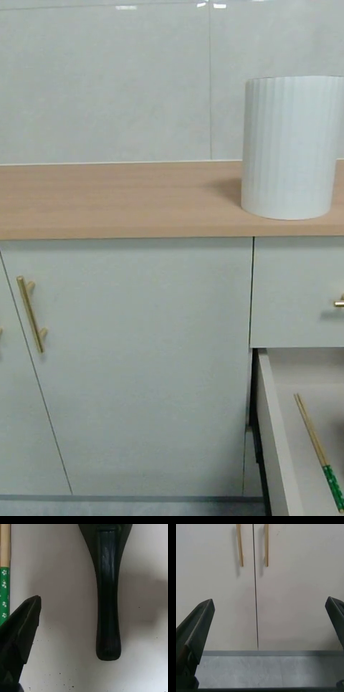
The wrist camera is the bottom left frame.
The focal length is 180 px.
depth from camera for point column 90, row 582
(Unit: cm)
16.1 cm
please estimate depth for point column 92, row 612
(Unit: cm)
16.3 cm
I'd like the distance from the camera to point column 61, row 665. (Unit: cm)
17.0 cm
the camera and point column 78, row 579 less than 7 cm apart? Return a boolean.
False
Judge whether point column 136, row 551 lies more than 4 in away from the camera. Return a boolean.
True
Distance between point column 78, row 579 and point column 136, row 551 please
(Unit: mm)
58 mm
